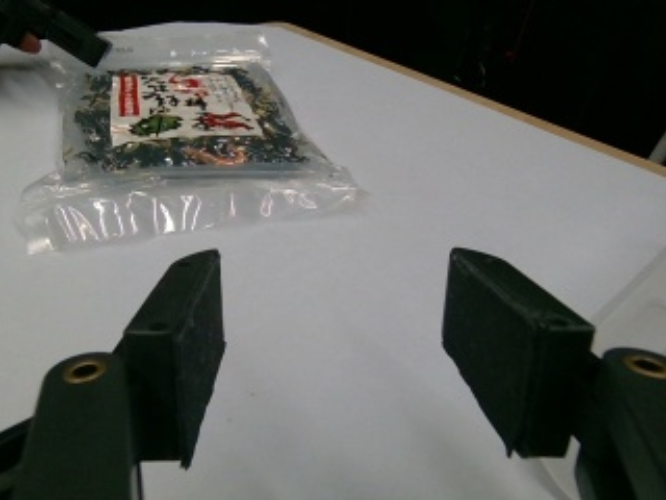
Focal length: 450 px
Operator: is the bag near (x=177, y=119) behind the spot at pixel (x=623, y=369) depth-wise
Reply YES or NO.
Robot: YES
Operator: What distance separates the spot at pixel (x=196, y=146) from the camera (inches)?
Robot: 11.2
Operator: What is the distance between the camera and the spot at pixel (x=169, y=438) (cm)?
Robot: 6.9
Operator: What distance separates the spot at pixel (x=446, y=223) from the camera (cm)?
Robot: 27.9
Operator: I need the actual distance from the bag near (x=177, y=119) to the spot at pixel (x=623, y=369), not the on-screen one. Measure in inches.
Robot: 11.8
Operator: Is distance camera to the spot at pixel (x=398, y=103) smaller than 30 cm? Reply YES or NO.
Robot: NO
